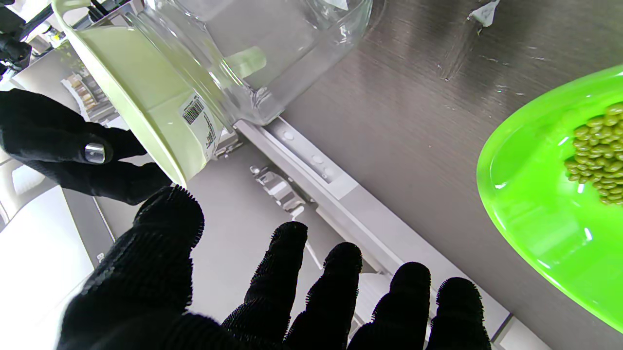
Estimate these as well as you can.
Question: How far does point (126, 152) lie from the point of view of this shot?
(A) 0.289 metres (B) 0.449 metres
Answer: A

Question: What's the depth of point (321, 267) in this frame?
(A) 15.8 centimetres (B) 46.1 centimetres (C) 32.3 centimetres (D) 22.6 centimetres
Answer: B

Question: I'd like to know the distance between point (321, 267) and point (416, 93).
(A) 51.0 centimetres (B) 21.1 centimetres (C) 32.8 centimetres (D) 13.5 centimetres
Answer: C

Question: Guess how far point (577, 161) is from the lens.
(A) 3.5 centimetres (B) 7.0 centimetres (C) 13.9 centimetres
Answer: C

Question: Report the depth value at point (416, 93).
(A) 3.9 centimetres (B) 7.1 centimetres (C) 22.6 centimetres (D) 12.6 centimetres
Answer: C

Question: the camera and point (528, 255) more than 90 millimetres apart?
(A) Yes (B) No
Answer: A

